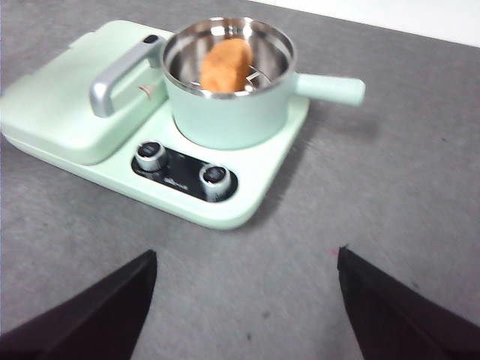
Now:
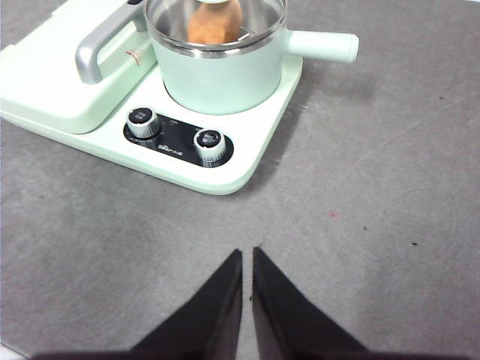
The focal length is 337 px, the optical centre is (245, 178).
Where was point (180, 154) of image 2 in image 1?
[185, 188]
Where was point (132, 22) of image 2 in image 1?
[146, 59]
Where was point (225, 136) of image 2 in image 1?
[231, 172]
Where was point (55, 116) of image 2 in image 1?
[65, 146]
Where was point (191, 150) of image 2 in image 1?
[197, 185]
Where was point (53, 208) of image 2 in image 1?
[56, 235]
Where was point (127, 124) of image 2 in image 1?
[135, 156]
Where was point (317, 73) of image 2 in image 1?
[322, 111]
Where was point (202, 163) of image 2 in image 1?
[206, 198]
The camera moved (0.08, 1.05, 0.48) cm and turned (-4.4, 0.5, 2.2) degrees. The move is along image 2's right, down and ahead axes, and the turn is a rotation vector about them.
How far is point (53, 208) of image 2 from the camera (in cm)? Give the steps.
In image 1: (56, 235)
Lens distortion: small
Corrected for the turn = (56, 235) rotated by (4.4, -0.5, -2.2) degrees = (56, 216)
Parallax in y = 216 − 208 = 8 px, too small to triangulate
Depth ≈ 40.1 cm
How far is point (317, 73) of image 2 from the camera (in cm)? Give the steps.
In image 1: (322, 111)
Lens distortion: small
Corrected for the turn = (322, 111) rotated by (4.4, -0.5, -2.2) degrees = (317, 81)
Parallax in y = 81 − 73 = 8 px, too small to triangulate
Depth ≈ 52.6 cm
